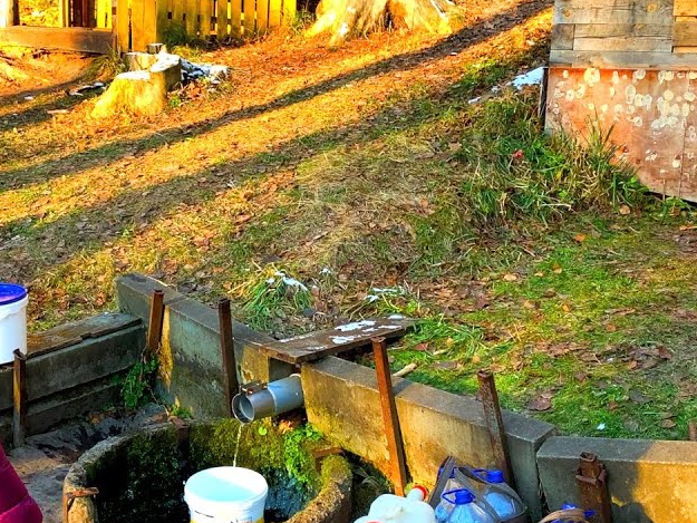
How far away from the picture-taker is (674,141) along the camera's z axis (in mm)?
6771

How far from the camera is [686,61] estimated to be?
6.69 metres

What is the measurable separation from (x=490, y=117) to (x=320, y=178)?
1.56 meters

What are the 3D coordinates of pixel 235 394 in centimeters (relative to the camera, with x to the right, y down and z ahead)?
(-55, 65, 478)

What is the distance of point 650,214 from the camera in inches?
266

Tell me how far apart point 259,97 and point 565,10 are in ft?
12.2

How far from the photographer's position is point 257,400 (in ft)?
14.5

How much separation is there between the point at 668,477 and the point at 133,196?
15.9 ft

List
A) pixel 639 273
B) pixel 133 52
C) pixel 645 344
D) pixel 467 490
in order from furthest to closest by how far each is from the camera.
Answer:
1. pixel 133 52
2. pixel 639 273
3. pixel 645 344
4. pixel 467 490

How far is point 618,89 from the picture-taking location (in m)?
6.96

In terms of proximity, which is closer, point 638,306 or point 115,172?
point 638,306

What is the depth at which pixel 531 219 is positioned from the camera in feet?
21.4

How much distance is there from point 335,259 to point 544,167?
1.87 metres

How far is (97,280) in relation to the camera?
6.16m

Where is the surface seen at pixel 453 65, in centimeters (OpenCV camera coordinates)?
(101, -191, 980)

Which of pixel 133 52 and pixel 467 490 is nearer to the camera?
pixel 467 490

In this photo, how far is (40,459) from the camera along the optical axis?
15.8 feet

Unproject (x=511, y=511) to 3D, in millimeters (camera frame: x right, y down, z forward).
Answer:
(599, 927, 3687)

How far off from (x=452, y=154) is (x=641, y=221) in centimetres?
142

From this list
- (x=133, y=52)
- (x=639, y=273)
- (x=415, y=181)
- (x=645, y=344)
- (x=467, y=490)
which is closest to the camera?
(x=467, y=490)

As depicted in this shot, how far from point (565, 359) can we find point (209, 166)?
13.0ft

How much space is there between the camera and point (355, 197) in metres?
6.61
